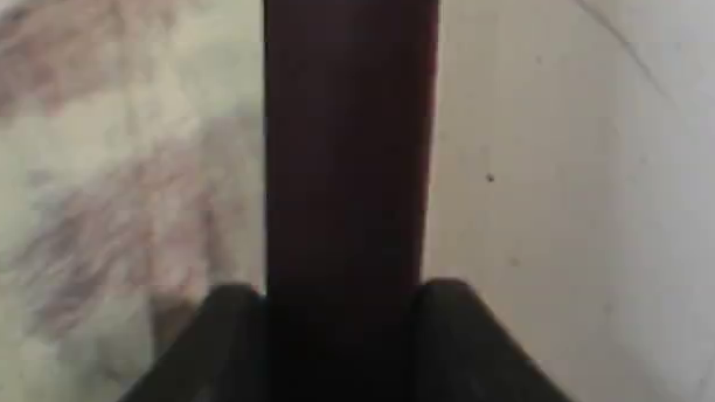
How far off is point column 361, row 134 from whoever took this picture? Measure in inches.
3.8
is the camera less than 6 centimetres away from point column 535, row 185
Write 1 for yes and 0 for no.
0
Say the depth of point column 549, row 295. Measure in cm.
14.0
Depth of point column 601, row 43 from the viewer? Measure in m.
0.133
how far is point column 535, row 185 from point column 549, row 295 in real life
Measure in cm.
1.4
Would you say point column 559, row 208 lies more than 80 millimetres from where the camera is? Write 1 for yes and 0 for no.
1
